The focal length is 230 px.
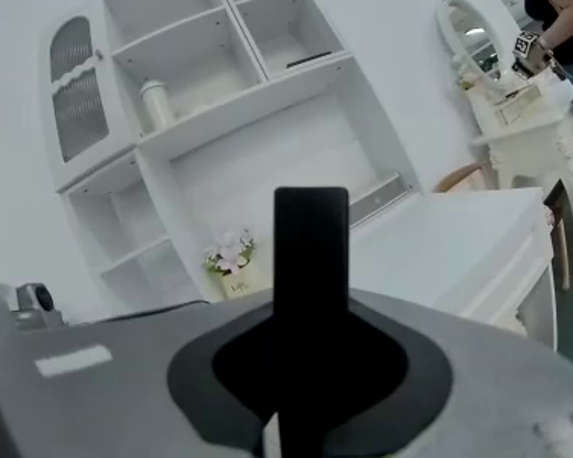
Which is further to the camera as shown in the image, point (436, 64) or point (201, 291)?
point (436, 64)

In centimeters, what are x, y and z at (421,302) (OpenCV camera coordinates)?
(18.4, 11.0, 29.1)

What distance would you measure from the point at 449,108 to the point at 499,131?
263mm

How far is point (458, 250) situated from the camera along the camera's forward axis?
0.329m

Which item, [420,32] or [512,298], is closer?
[512,298]

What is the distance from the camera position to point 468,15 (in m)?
0.740

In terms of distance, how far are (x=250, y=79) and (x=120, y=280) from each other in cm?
76.2

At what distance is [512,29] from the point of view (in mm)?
773

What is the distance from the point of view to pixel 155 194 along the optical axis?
0.565m

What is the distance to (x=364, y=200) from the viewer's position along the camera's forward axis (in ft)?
2.253

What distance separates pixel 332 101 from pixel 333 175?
30.3 centimetres

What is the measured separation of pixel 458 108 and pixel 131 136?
1331 mm

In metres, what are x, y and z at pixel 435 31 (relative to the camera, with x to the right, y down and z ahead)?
(0.777, -1.018, 0.761)

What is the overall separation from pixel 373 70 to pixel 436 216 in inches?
28.43

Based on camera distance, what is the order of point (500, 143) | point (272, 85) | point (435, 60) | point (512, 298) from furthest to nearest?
1. point (435, 60)
2. point (500, 143)
3. point (272, 85)
4. point (512, 298)

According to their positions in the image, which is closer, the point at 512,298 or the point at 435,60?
the point at 512,298

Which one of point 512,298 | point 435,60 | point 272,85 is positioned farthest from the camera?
point 435,60

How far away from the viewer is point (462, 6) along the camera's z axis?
27.73 inches

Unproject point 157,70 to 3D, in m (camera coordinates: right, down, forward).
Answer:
(-0.490, -0.534, 0.658)

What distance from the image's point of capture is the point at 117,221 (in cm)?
76.4

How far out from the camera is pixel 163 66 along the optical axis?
2.134 feet

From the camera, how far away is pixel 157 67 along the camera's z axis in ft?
2.110

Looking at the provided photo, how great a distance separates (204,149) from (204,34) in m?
0.405
